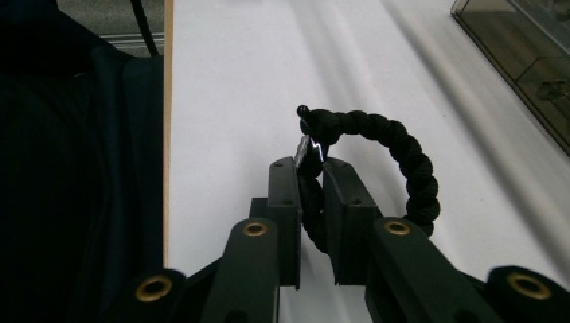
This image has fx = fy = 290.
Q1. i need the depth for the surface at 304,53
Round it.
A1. Its depth is about 18 cm.

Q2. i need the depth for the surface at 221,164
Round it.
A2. Its depth is about 14 cm.

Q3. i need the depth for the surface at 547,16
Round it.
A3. Its depth is about 16 cm.

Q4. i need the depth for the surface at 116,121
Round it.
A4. Its depth is about 23 cm.

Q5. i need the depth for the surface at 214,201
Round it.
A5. Its depth is about 13 cm.

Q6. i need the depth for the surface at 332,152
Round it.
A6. Its depth is about 14 cm.

